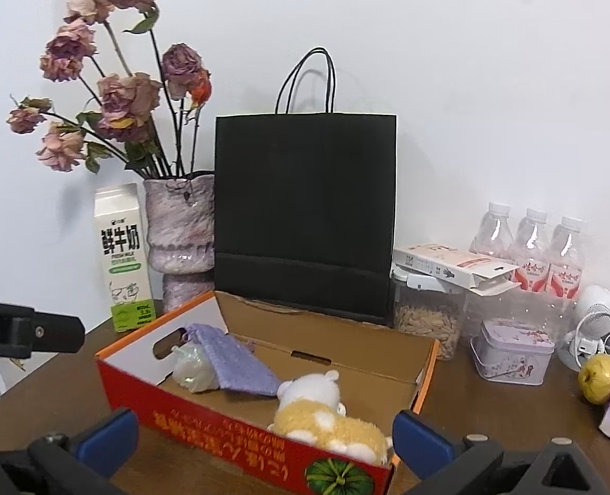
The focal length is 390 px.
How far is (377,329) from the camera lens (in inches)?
18.20

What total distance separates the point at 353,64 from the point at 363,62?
1.6 centimetres

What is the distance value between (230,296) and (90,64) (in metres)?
0.563

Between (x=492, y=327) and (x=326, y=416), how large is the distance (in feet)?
1.019

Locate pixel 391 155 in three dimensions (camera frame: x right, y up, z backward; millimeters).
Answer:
(103, 111, -450)

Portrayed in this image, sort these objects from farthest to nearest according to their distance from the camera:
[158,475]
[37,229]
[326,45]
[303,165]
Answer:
1. [37,229]
2. [326,45]
3. [303,165]
4. [158,475]

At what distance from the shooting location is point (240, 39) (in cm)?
57.7

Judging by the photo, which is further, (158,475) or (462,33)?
(462,33)

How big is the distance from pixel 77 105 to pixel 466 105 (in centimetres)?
72.3

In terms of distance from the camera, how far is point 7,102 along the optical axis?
2.382ft

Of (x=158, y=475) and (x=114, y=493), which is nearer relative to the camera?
(x=114, y=493)

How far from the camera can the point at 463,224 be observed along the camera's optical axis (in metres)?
0.566

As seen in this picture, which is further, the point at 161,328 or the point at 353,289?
the point at 353,289

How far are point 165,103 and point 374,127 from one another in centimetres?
33.6

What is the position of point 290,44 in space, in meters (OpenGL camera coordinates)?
(-0.015, 0.327, -0.562)

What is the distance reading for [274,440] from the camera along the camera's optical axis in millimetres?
275

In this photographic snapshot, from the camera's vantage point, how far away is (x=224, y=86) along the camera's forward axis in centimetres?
60.5

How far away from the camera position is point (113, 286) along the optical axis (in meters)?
0.552

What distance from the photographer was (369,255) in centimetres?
49.1

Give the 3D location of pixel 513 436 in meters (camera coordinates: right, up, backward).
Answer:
(0.242, -0.197, -0.356)

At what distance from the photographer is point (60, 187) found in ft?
2.435

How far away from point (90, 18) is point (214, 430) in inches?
21.17

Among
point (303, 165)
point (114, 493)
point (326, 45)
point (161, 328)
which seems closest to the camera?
point (114, 493)
